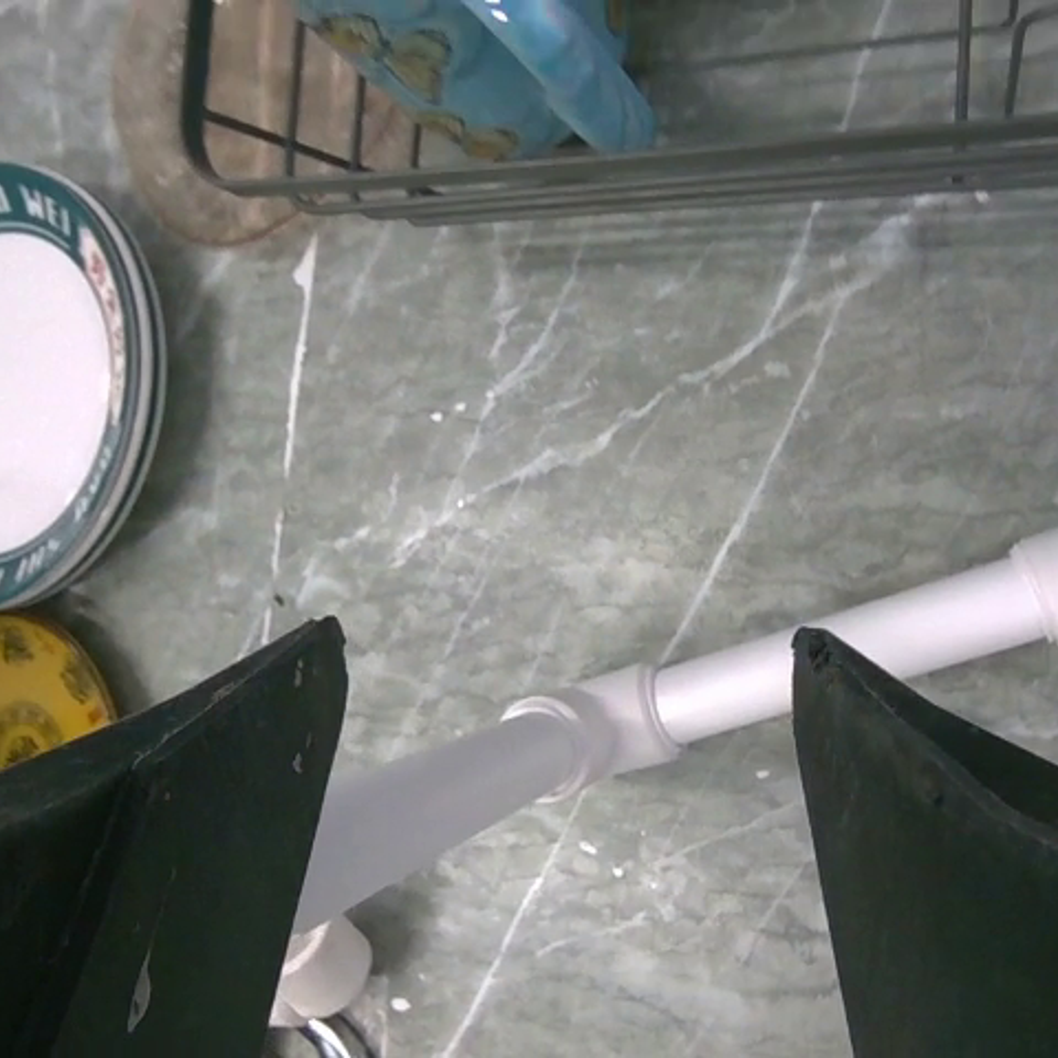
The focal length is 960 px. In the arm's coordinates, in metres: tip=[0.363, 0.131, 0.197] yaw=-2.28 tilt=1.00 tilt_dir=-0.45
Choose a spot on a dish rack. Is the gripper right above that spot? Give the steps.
Dish rack: pixel (1039, 126)
Where the gripper would land: (795, 622)
Error right in the image ≈ 0.077 m
Error up in the image ≈ 0.113 m
Image right, in the arm's axes = (cos(yaw), sin(yaw)) = (cos(-2.28), sin(-2.28)) = (-0.651, -0.759)
Image up, in the arm's axes = (-sin(yaw), cos(yaw)) = (0.759, -0.651)
Move = error right * image right + error up * image up = 0.077 * (-0.651, -0.759) + 0.113 * (0.759, -0.651) = (0.036, -0.132) m
Target = tip + move = (0.363, 0.131) + (0.036, -0.132) = (0.399, -0.001) m
Length of the move = sqrt(0.036^2 + (-0.132)^2) = 0.137 m
Lined up (within 0.02 m)? 0.137 >= 0.02, so no
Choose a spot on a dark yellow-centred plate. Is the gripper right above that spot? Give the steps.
Dark yellow-centred plate: pixel (1, 688)
Where the gripper would land: (795, 622)
Error right in the image ≈ -0.369 m
Error up in the image ≈ -0.032 m
Image right, in the arm's axes = (cos(yaw), sin(yaw)) = (cos(-2.28), sin(-2.28)) = (-0.651, -0.759)
Image up, in the arm's axes = (-sin(yaw), cos(yaw)) = (0.759, -0.651)
Move = error right * image right + error up * image up = -0.369 * (-0.651, -0.759) + (-0.032) * (0.759, -0.651) = (0.216, 0.301) m
Target = tip + move = (0.363, 0.131) + (0.216, 0.301) = (0.579, 0.432) m
Length of the move = sqrt(0.216^2 + 0.301^2) = 0.370 m
Lined up (within 0.02 m)? 0.370 >= 0.02, so no
